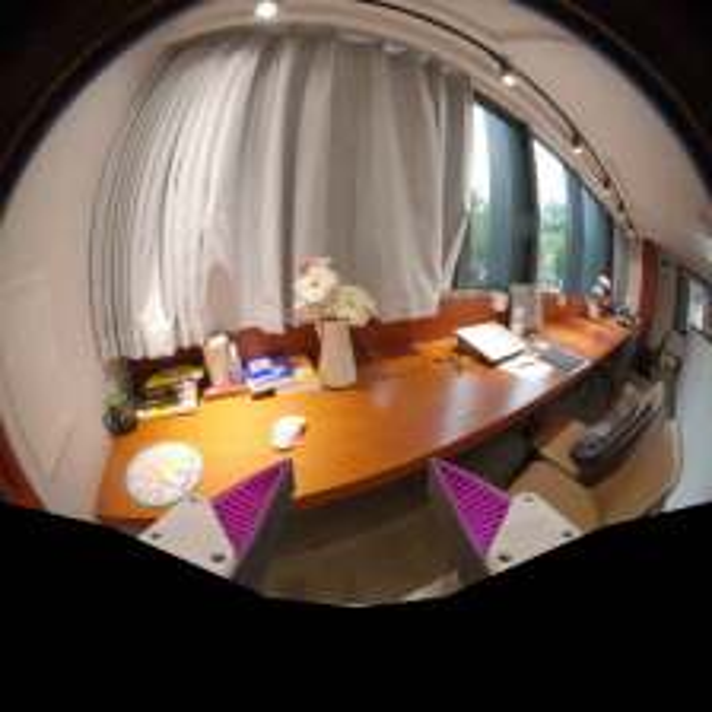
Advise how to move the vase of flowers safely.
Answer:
Grip its body gently, keep upright
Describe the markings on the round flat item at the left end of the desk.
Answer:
It has a light blue rim around pink and yellow cartoon-like shapes.
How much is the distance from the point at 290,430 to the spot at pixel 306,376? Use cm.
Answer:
About 27.2 cm.
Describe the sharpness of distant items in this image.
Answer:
Soft and low in detail
